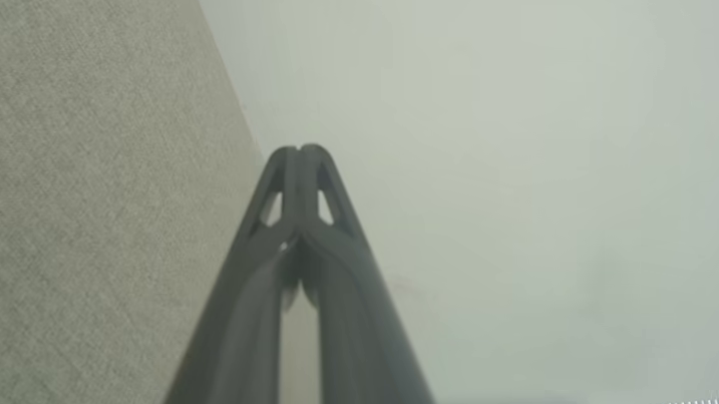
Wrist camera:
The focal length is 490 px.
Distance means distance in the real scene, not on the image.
the spot at pixel (x=186, y=233) ↔ the spot at pixel (x=182, y=177) distance - 0.03 m
camera depth of the spot at pixel (x=182, y=177) - 0.30 m
range to the spot at pixel (x=493, y=39) - 0.61 m
the spot at pixel (x=667, y=335) distance from viewpoint - 0.96 m
the spot at pixel (x=186, y=233) depth - 0.30 m
the spot at pixel (x=271, y=3) camera distance - 0.57 m
spatial distance the spot at pixel (x=493, y=39) to the spot at pixel (x=271, y=3) - 0.28 m
